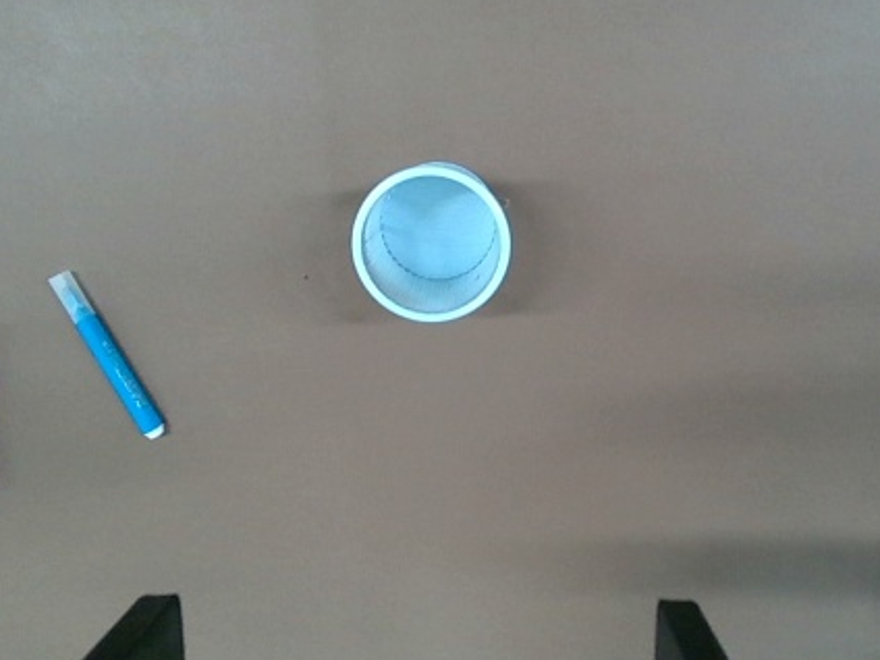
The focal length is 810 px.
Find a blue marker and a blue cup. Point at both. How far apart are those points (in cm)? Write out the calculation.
Blue marker: at (106, 355), depth ≈ 56.6 cm
Blue cup: at (432, 243), depth ≈ 54.7 cm
Gap in the image plane ≈ 24.4 cm
Depth gap = 56.6 - 54.7 = 1.9 cm
Straight-line distance = √(gap in the image plane² + depth gap²) = √(24.4² + 1.9²) = 24.5 cm
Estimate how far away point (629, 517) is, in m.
0.607
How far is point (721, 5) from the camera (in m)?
0.515
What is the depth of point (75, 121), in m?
0.533
